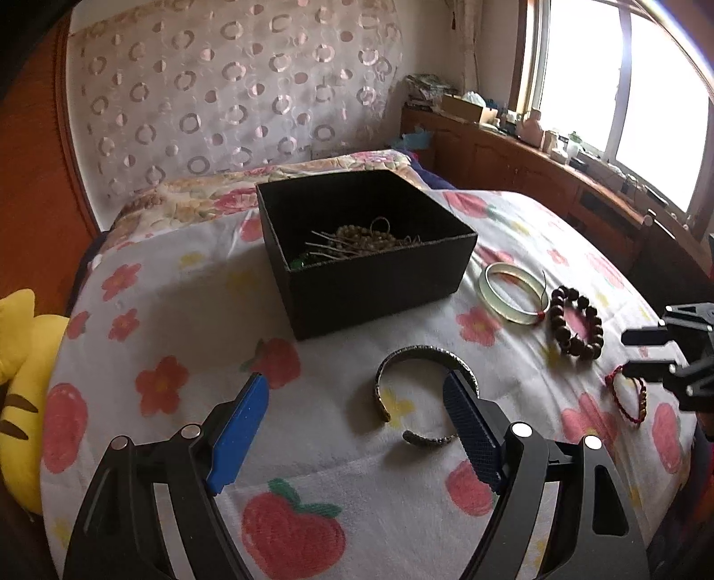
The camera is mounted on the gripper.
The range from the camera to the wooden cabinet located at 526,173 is 44.2 inches.
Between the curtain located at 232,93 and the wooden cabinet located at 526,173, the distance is 72.2 inches.
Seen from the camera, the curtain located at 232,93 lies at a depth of 49.2 inches.
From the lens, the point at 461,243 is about 6.5 inches away.
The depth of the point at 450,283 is 7.5 inches.
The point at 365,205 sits 9.9 inches from the camera.
